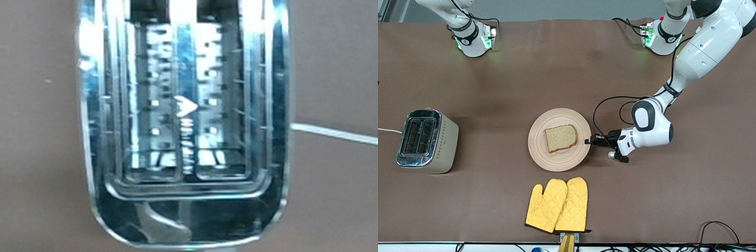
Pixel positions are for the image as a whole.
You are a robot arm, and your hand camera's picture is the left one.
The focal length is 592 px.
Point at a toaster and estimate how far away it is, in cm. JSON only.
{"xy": [185, 78], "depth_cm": 42.7}
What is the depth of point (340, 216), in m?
0.619
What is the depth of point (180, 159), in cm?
43.6
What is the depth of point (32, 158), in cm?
61.3
